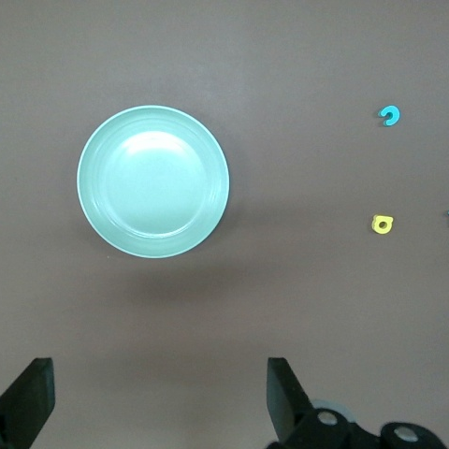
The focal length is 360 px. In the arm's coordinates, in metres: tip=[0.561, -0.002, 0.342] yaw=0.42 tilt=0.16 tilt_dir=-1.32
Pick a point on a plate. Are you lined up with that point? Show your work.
Plate: pixel (153, 175)
Going straight down, the gripper lands at: (183, 213)
Error right in the image ~ -0.038 m
Error up in the image ~ 0.052 m
Image right, in the arm's axes = (cos(yaw), sin(yaw)) = (cos(0.42), sin(0.42)) = (0.913, 0.408)
Image up, in the arm's axes = (-sin(yaw), cos(yaw)) = (-0.408, 0.913)
Move = error right * image right + error up * image up = -0.038 * (0.913, 0.408) + 0.052 * (-0.408, 0.913) = (-0.056, 0.032) m
Goal = tip + move = (0.561, -0.002) + (-0.056, 0.032) = (0.505, 0.030) m
Distance to move = sqrt((-0.056)**2 + 0.032**2) = 0.064 m
Lined up (within 0.02 m)? 0.064 >= 0.02, so no
